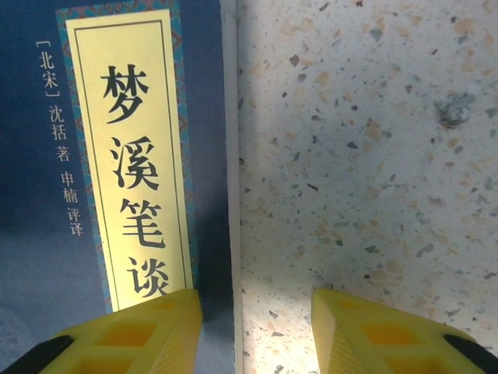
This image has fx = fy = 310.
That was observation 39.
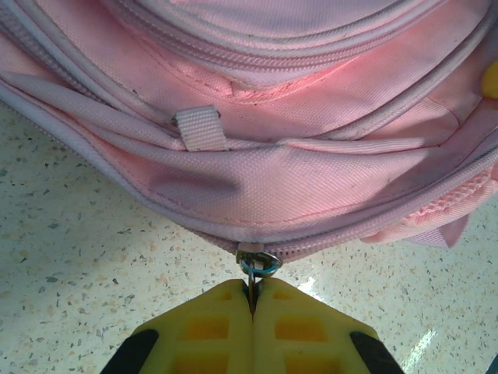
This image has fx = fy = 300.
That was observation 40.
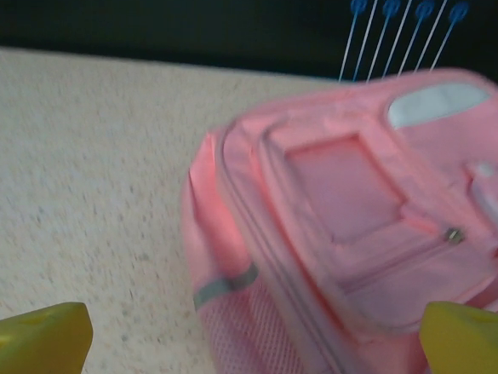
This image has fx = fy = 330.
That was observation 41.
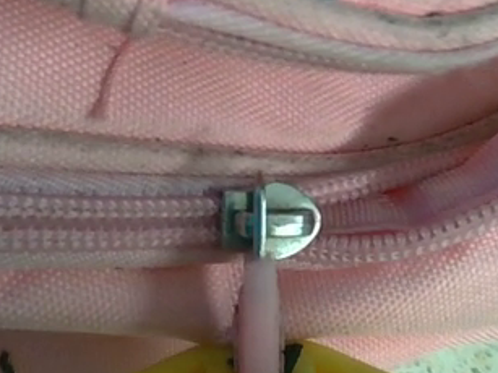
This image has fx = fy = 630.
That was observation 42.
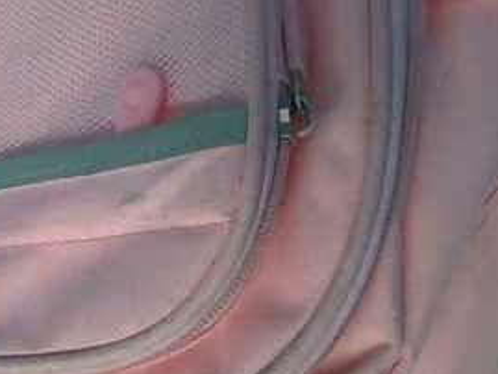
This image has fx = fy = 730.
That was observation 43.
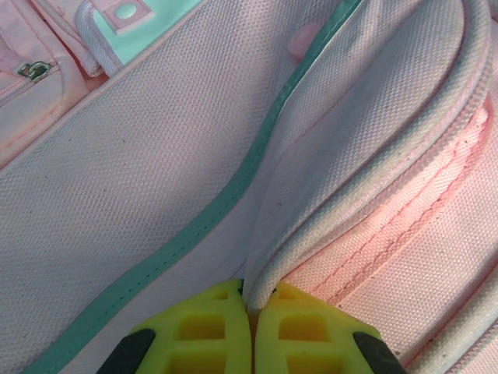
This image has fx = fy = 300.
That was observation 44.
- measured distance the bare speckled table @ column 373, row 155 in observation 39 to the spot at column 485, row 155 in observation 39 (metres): 0.025
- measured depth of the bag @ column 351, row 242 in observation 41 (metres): 0.204
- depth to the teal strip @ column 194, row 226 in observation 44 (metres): 0.129
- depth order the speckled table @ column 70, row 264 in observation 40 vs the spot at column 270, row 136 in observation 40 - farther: speckled table @ column 70, row 264 in observation 40
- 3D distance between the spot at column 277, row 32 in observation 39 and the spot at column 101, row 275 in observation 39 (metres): 0.090
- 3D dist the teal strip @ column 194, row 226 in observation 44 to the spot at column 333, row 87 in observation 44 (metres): 0.078
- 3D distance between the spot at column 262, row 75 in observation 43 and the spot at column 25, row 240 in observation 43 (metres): 0.074
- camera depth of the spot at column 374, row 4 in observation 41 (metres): 0.382
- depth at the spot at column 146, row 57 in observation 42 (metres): 0.077
